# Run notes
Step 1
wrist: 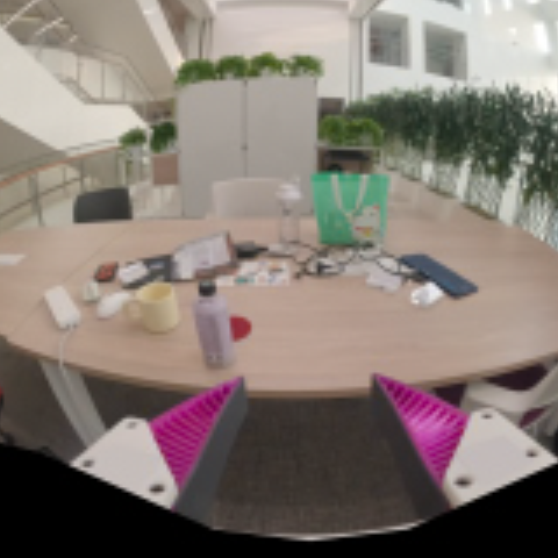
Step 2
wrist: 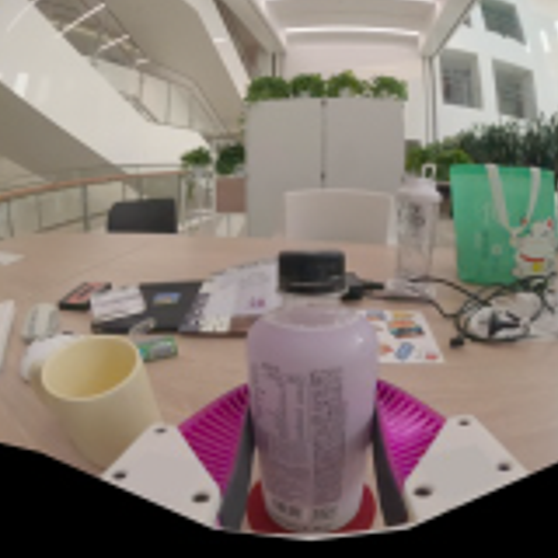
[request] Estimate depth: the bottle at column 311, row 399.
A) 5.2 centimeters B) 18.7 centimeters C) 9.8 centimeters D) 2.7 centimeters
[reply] C
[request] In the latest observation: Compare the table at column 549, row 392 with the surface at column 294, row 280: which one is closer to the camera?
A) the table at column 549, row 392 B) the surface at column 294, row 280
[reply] B
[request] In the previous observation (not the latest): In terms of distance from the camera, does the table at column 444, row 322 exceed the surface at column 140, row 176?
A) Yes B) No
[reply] B
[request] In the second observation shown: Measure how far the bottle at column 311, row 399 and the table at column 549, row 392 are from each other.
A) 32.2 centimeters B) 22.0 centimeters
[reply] A
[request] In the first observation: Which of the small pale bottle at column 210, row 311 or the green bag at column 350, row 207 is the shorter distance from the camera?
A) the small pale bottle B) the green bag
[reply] A
